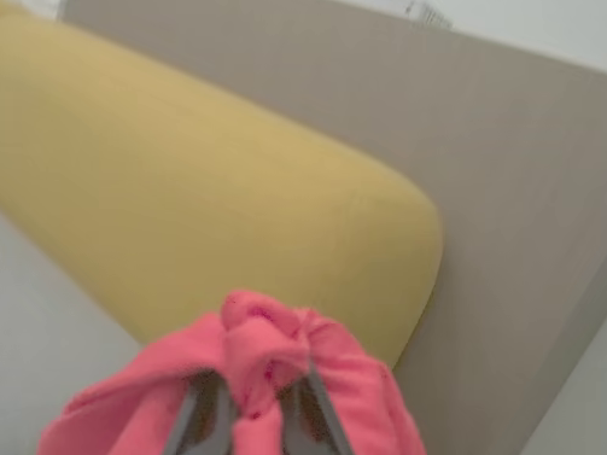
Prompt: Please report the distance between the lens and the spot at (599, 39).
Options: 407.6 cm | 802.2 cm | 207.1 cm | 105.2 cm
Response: 105.2 cm

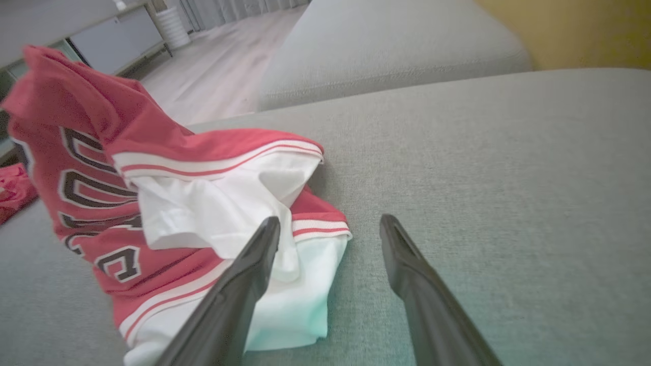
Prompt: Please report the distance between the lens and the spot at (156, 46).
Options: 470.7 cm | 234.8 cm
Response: 234.8 cm

